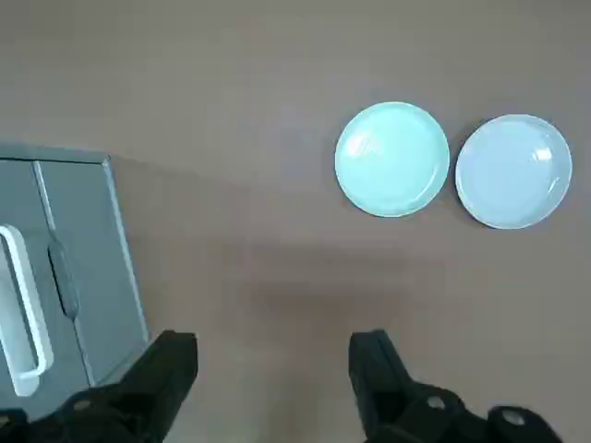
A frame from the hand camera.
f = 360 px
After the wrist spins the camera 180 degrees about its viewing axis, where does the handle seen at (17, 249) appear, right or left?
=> Right.
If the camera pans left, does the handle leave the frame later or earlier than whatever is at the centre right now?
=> Later.
